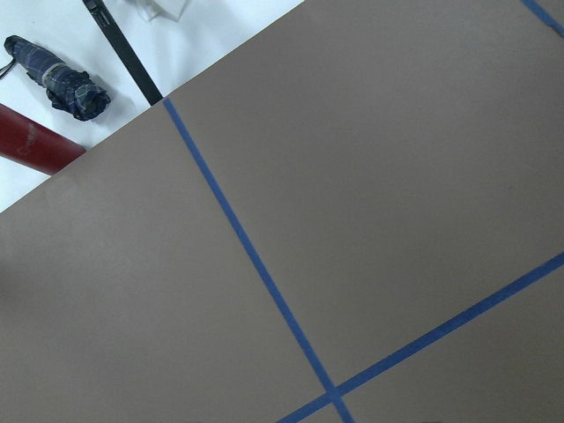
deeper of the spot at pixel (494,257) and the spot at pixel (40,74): spot at pixel (40,74)
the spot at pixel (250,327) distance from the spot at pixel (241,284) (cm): 4.7
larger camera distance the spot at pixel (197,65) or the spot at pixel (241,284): spot at pixel (197,65)
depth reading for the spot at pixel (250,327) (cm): 43.8
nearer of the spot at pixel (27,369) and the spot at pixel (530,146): spot at pixel (530,146)
